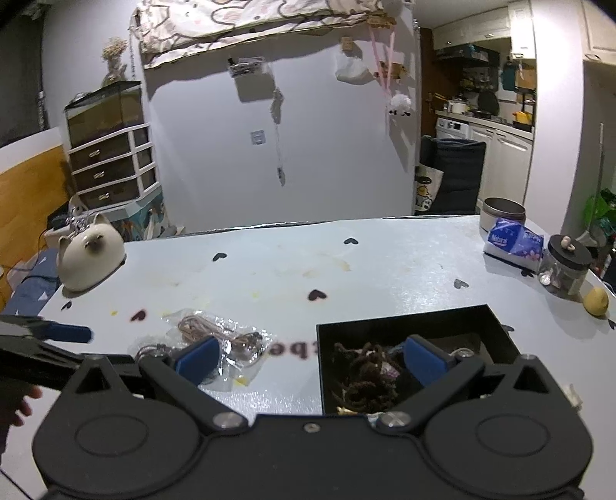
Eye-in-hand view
Which lies at the greater depth: the metal tin at (503, 215) or pixel (96, 95)?
pixel (96, 95)
the depth at pixel (273, 215)?
49.0 inches
Which one is farther, camera-wise: the cream cat-shaped ornament at (91, 256) or pixel (442, 61)?
pixel (442, 61)
Is the black box at (416, 327) less than 25 inches away from where the picture was taken?
yes
At what distance from the camera does pixel (523, 152) appear?
59.4 inches
If I'm looking through this camera, how far away is the blue tissue pack at (514, 242)?
17.2 inches
How much distance separates the camera from pixel (426, 296)?
16.0 inches
